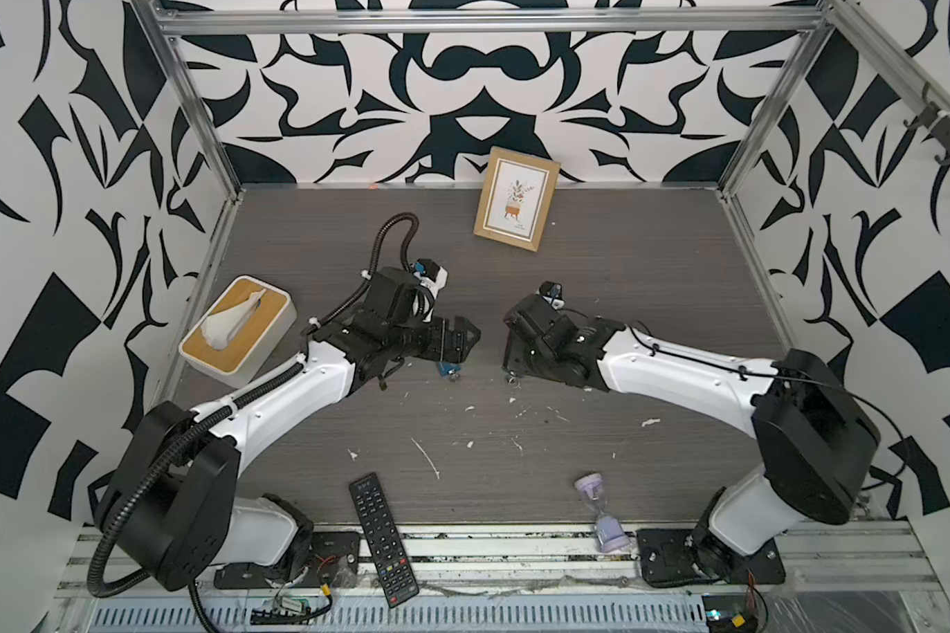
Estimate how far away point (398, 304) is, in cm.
68.2
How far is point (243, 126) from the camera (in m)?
1.149
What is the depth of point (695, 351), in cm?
55.3
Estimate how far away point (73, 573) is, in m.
0.745
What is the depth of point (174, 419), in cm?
44.8
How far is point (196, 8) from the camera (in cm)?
94.8
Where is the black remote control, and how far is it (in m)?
(396, 578), 0.730 m
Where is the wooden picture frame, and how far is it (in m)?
(515, 196), 1.097 m
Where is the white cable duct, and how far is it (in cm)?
(147, 613), 71.4 cm
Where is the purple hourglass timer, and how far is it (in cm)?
(611, 539), 74.7 cm
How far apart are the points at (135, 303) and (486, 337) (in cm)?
61.9
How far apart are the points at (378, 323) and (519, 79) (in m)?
0.640
